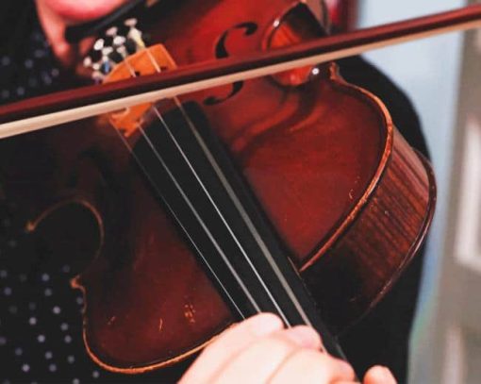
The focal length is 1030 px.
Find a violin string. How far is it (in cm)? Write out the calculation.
Location: (238, 207)
Endpoints: (143, 48), (306, 324)
Size in pixels = sqrt((306 - 143)**2 + (324 - 48)**2) = 321 px
Actual size ~ 19.0 cm
Distance = focal length * actual size / size in pixels = 1030 * 19.0 / 321 = 61.0 cm
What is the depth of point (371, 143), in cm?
59.4
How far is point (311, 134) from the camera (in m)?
0.620
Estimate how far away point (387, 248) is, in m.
0.590
